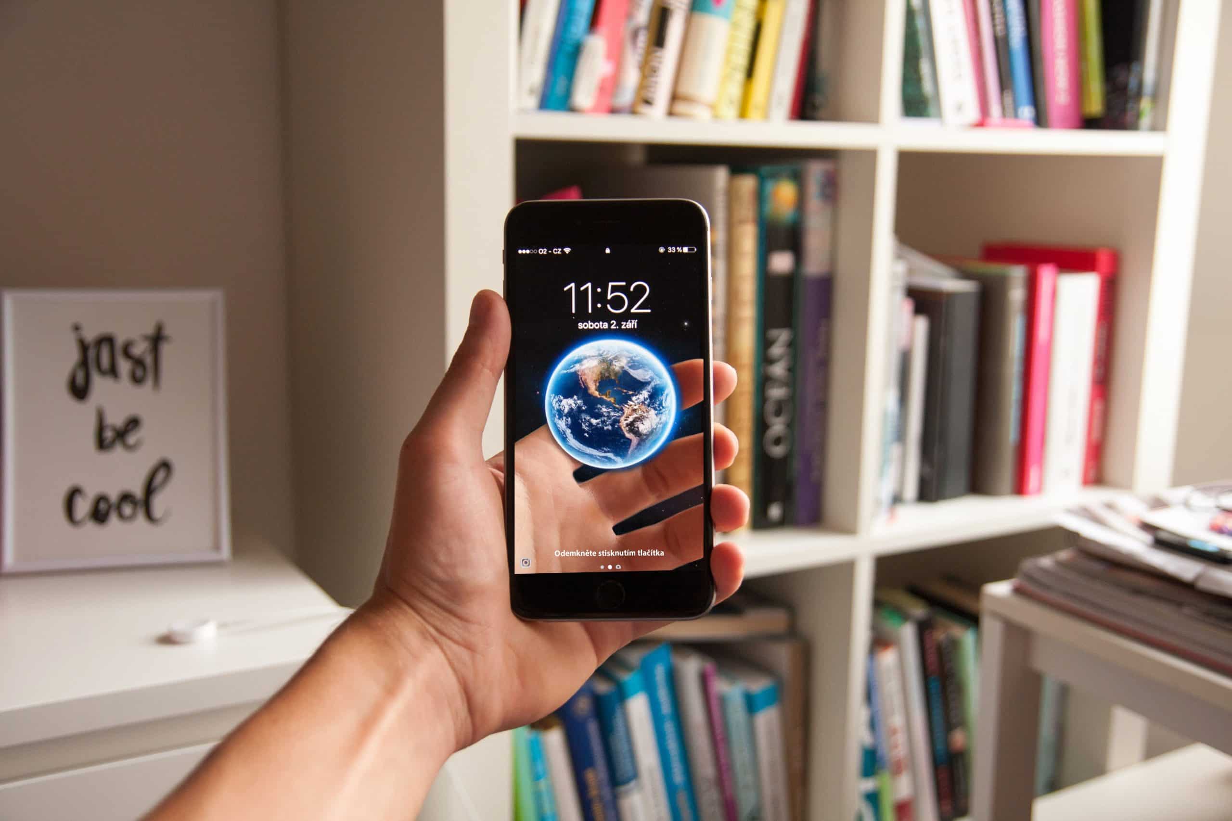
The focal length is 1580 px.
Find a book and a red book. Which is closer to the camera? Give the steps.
Book: at (814, 335), depth ~ 124.7 cm
Red book: at (1101, 324), depth ~ 140.7 cm
Compare the depths: 124.7 < 140.7
Closer to the camera: book
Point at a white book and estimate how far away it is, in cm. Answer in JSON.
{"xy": [1071, 382], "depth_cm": 139.0}
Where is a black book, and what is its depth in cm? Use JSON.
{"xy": [949, 384], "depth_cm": 133.3}
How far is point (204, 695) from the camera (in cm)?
101.7
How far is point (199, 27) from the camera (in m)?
1.277
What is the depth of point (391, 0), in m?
1.110
